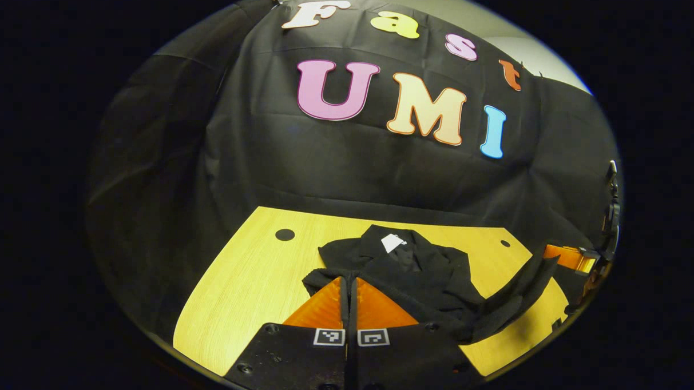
The spot at [273, 89] is farther from the camera than the spot at [305, 331] by 46.0 cm.
Between the spot at [435, 195] and the spot at [429, 93], the nearer to the camera turns out to be the spot at [429, 93].
Between the spot at [363, 75] and the spot at [315, 253], the nearer to the camera turns out to be the spot at [315, 253].
